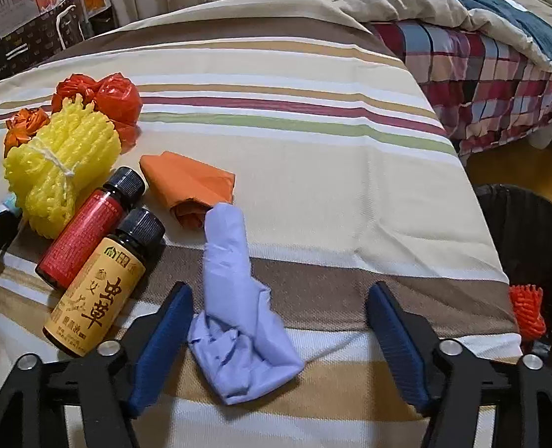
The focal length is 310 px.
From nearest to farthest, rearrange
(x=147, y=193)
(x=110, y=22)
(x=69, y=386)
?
(x=69, y=386) → (x=147, y=193) → (x=110, y=22)

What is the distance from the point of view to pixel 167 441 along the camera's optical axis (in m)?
0.087

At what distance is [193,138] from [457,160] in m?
0.171

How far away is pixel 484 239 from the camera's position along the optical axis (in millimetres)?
136

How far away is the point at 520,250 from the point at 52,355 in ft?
1.372

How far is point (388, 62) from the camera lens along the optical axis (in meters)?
0.252

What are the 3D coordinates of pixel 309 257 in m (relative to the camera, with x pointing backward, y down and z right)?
(-0.132, 0.014, 0.014)

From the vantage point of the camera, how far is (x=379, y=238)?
13.6 centimetres

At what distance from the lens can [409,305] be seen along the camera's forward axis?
0.382 ft

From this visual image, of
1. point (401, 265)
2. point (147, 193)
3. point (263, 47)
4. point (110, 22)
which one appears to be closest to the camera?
point (401, 265)

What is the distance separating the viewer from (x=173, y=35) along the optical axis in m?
0.283

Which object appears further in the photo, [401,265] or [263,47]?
[263,47]

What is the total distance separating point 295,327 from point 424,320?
0.163ft

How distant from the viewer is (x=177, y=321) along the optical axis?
0.316ft

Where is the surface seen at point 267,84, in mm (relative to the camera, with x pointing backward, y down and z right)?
(-218, -107, -7)

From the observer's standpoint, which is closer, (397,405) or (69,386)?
(69,386)

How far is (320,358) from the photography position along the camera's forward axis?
0.350 ft

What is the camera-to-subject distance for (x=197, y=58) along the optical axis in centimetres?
25.2

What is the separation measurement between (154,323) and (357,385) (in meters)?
0.075

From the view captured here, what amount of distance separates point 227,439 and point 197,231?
0.303ft

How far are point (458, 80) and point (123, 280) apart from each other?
66.9 cm

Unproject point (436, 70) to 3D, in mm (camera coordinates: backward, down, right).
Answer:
(-461, -284, 299)

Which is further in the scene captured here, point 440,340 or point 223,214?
point 223,214
